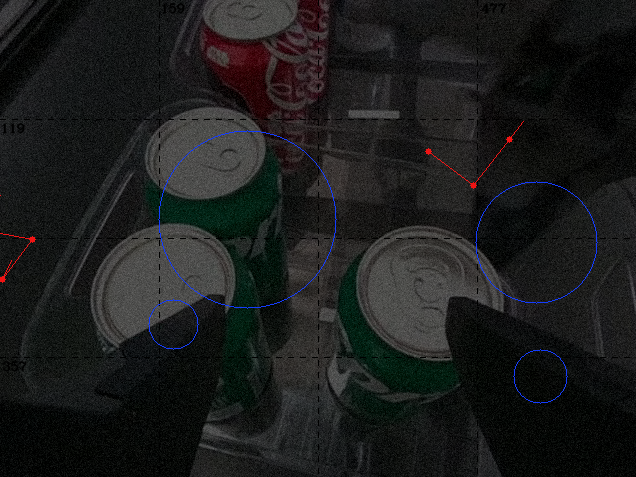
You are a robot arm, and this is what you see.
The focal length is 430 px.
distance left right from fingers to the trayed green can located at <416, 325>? right: 3.1cm
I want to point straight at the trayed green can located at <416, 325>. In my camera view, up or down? down
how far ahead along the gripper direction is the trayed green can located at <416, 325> approx. 3.4cm
